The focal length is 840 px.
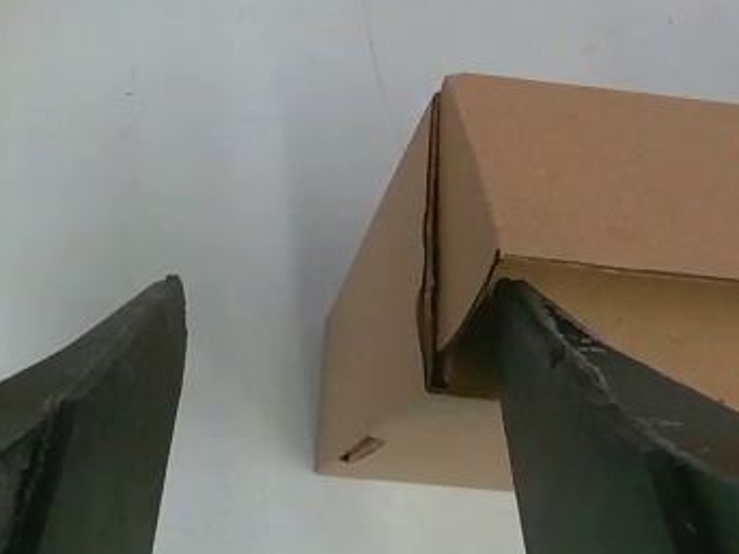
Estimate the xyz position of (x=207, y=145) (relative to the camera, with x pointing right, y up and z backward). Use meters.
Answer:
(-0.069, 0.056, -0.355)

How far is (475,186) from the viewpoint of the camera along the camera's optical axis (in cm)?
14.8

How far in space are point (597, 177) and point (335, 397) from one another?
0.510 ft

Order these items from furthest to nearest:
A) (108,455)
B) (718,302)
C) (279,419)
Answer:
1. (279,419)
2. (718,302)
3. (108,455)

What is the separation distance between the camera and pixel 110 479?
10.8 cm

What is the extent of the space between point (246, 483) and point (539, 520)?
20.8cm

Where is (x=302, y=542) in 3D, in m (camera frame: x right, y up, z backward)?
(-0.024, -0.095, -0.312)

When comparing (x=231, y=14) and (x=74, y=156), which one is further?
(x=231, y=14)

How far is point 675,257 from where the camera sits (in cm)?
14.1

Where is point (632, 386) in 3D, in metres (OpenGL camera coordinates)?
(0.030, -0.012, -0.099)

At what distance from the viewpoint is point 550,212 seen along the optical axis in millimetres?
143

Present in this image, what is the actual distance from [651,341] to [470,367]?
1.26 inches

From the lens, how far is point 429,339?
0.157 meters

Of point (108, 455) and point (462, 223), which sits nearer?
point (108, 455)

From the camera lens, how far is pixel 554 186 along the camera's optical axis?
0.148 m

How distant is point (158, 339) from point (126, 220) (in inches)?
8.62

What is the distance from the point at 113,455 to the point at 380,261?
113 millimetres

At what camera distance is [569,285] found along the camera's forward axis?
141mm

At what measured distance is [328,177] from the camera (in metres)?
0.360

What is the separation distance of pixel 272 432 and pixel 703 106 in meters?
0.204

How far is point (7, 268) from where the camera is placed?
0.324 metres

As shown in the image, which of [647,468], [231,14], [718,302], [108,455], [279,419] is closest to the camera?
[647,468]

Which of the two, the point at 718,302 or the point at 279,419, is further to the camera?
the point at 279,419
